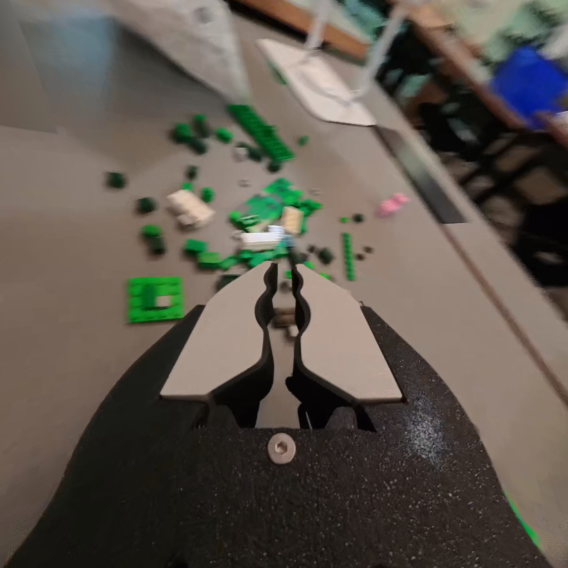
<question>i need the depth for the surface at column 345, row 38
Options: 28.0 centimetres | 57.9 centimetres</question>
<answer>57.9 centimetres</answer>
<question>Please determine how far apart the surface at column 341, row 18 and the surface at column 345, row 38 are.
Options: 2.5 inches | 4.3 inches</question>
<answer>4.3 inches</answer>
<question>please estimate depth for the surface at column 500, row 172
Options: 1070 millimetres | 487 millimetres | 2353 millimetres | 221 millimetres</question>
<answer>2353 millimetres</answer>
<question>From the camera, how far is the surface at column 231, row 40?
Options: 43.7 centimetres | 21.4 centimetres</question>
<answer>21.4 centimetres</answer>
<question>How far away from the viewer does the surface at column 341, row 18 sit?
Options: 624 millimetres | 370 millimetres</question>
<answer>624 millimetres</answer>
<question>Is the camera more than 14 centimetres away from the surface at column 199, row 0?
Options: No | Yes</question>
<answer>Yes</answer>
